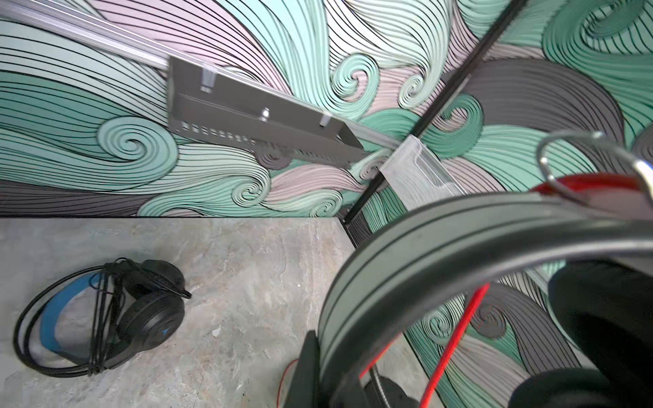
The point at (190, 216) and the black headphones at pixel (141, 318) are 34.2 cm apart.
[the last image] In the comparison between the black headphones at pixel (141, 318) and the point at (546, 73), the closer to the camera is the black headphones at pixel (141, 318).
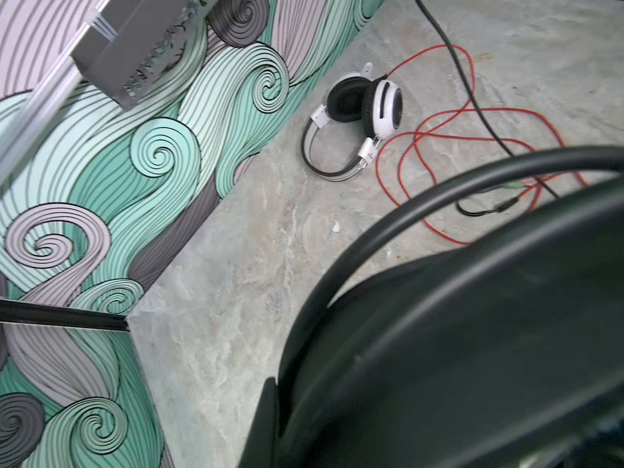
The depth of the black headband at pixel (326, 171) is 59.8 cm.
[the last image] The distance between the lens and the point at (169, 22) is 32.5 cm.
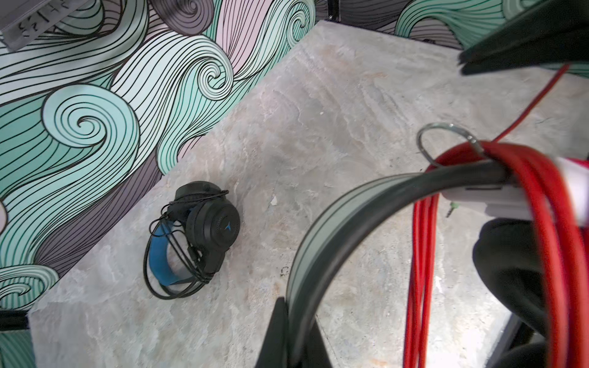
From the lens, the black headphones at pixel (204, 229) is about 35.6 cm away.
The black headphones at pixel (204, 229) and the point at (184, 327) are 18.8 cm apart.
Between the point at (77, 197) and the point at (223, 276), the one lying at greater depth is the point at (77, 197).
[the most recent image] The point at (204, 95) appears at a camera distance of 57.0 cm.
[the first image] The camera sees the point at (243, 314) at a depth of 55.6 cm.
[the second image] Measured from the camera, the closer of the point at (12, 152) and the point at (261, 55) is the point at (12, 152).
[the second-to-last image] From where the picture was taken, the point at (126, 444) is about 50.2 cm away.
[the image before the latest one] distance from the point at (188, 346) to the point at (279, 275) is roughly 27.2 cm
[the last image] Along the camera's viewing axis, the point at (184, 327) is 38.7 cm out.
